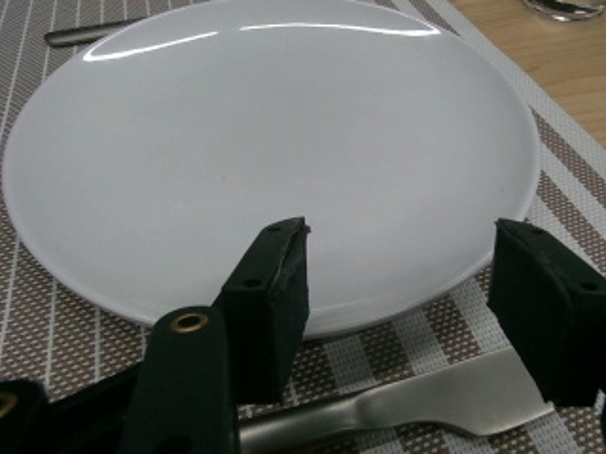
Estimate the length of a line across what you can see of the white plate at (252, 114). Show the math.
Actual span: about 20.4 cm
Edge pixels: (4, 168), (538, 168)
Apparent span = 538 - 4 = 534 px
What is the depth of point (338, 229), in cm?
18.1
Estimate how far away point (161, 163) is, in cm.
18.3
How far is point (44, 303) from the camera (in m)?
0.148
